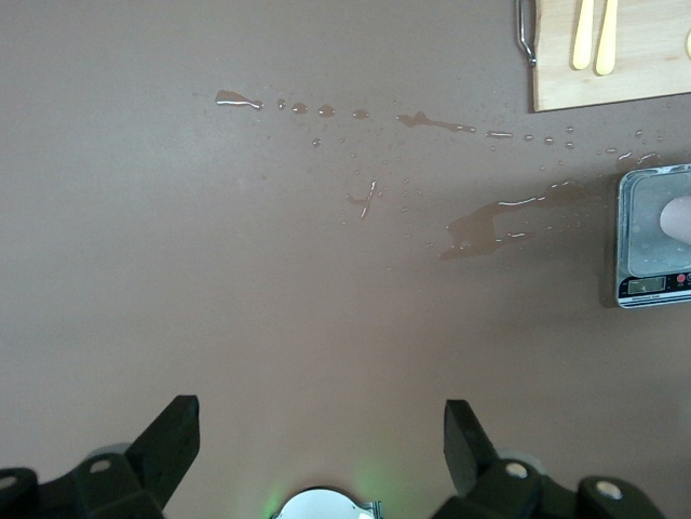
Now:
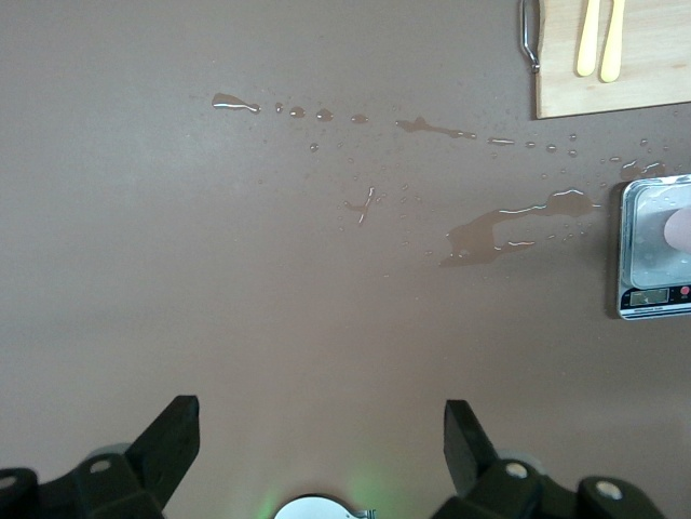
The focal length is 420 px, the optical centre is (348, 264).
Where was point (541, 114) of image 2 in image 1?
[538, 107]
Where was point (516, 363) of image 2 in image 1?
[518, 353]
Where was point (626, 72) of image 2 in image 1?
[621, 65]
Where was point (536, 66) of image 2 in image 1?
[532, 60]
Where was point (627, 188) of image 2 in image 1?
[623, 179]
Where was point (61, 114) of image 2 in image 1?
[65, 112]
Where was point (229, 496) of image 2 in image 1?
[235, 491]
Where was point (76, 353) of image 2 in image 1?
[82, 350]
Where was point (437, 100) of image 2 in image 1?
[437, 94]
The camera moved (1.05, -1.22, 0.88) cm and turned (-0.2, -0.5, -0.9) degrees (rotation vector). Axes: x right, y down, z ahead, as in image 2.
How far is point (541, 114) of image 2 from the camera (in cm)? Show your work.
In image 1: (538, 107)
Lens distortion: small
With the camera's turn undone = (538, 107) rotated by (0.2, 0.5, 0.9) degrees = (545, 108)
Shift in y = 108 - 114 = -6 px, too small to triangulate
Depth by eye ≈ 54.9 cm
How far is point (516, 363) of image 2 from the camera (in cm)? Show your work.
In image 1: (518, 353)
Lens distortion: small
With the camera's turn undone = (518, 353) rotated by (0.2, 0.5, 0.9) degrees = (521, 354)
Shift in y = 354 - 363 = -9 px, too small to triangulate
Depth by eye ≈ 65.0 cm
